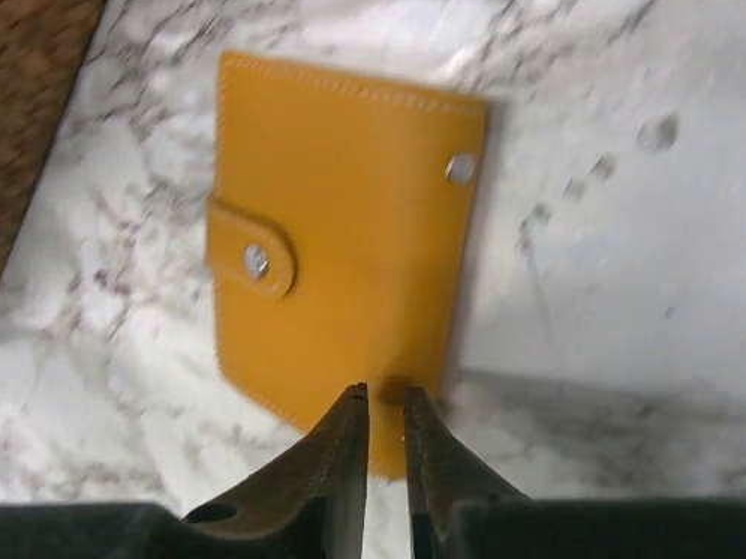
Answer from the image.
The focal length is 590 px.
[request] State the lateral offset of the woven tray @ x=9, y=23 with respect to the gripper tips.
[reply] 12.0 centimeters to the left
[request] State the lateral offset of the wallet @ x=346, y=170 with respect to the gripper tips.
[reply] 0.9 centimeters to the left
